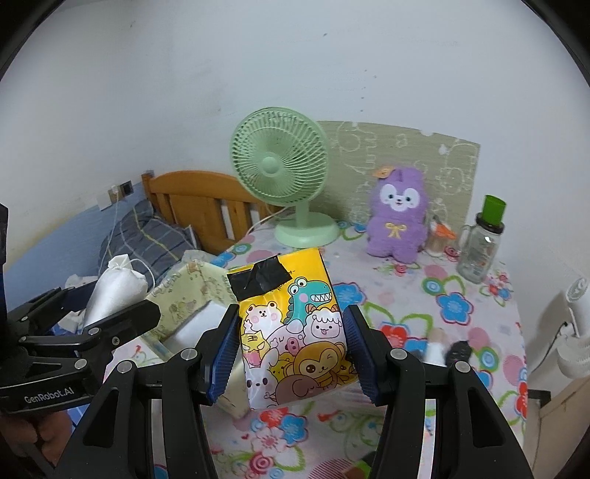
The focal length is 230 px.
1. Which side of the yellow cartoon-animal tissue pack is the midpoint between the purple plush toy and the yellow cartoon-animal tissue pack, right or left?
right
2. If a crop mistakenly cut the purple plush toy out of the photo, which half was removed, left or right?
right
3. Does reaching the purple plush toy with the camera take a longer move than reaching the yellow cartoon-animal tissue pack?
yes
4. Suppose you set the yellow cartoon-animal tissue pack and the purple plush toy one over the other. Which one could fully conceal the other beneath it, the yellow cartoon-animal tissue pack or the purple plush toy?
the purple plush toy
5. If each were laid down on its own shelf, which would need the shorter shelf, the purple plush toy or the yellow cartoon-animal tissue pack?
the yellow cartoon-animal tissue pack
